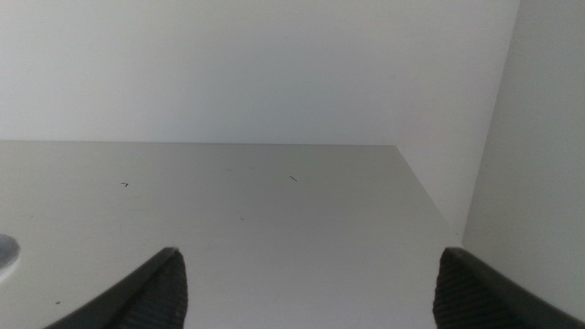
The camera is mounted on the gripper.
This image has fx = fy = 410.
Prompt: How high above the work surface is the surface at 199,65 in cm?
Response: 12.6cm

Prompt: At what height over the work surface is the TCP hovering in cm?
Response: 17.4cm

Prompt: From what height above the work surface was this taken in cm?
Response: 25.4cm

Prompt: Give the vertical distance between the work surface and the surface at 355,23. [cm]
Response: 18.9cm

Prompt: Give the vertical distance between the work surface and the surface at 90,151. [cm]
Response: 0.0cm

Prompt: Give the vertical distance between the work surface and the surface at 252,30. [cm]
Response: 17.6cm

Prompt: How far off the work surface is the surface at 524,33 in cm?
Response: 18.5cm

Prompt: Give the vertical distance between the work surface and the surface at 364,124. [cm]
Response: 3.9cm

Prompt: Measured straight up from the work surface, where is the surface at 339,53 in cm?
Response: 14.7cm

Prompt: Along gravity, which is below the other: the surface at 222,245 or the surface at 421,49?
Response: the surface at 222,245

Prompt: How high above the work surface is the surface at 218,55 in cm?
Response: 14.0cm

